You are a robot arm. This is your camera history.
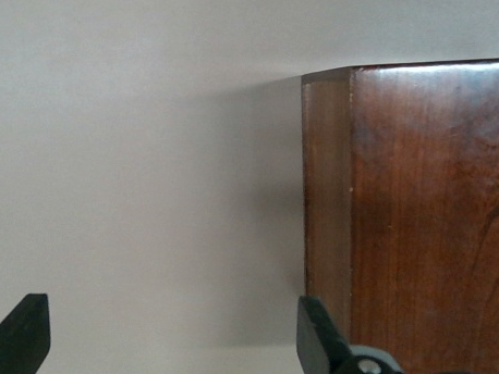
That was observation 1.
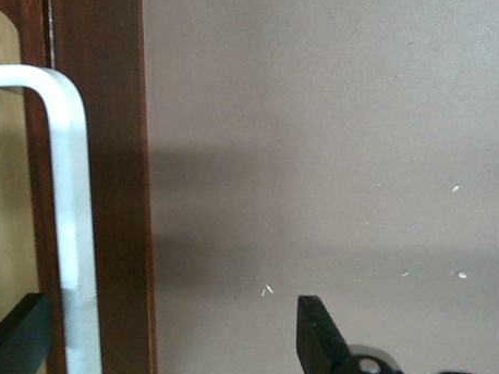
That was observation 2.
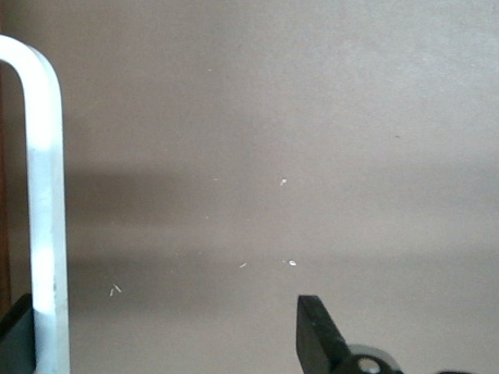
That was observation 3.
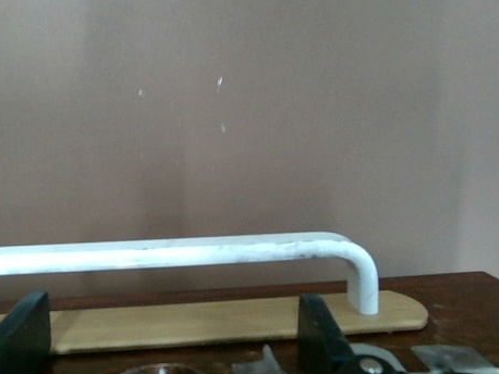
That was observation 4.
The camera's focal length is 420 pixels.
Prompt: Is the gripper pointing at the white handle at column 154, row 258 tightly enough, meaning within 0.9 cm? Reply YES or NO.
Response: NO

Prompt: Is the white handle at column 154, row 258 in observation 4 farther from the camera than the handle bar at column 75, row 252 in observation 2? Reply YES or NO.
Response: YES

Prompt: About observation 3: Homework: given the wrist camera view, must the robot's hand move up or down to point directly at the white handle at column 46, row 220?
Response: up

